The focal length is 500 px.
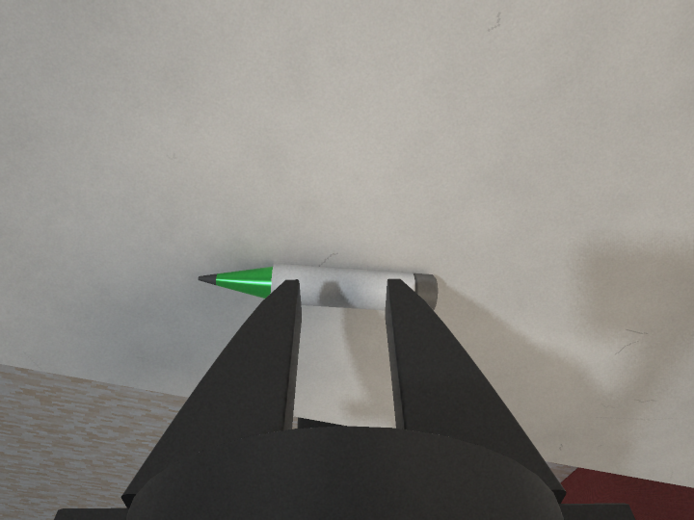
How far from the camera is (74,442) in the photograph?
158.2 centimetres

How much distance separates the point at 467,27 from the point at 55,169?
0.434ft

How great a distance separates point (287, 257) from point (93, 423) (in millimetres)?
1617

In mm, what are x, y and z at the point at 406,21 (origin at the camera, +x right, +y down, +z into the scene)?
(16, -64, 134)

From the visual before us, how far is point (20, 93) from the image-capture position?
0.472 feet

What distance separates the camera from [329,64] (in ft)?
0.460

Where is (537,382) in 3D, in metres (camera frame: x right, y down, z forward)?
(0.088, 0.057, 0.230)

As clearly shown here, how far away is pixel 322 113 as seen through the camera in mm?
149

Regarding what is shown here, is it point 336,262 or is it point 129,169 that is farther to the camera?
point 336,262

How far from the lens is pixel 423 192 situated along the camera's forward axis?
166 millimetres

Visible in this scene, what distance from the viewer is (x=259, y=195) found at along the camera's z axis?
166 millimetres

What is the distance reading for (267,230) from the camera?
175 millimetres

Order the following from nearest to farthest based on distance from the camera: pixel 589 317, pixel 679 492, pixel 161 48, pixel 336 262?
pixel 161 48 < pixel 336 262 < pixel 589 317 < pixel 679 492

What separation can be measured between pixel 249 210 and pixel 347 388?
0.103 metres

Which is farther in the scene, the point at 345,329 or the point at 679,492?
the point at 679,492

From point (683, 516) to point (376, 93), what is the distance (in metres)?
2.011

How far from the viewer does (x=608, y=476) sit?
5.346 feet
